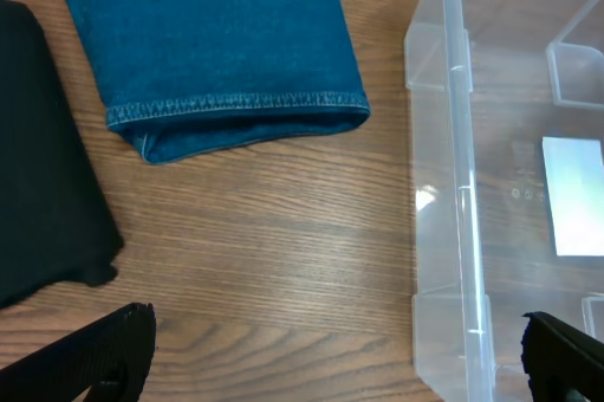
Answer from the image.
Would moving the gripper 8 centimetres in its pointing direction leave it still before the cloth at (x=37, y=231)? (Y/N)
Y
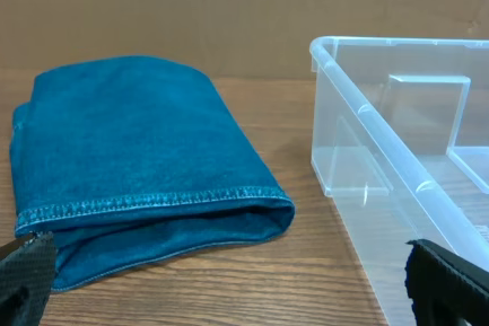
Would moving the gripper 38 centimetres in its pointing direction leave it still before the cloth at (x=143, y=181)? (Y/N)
N
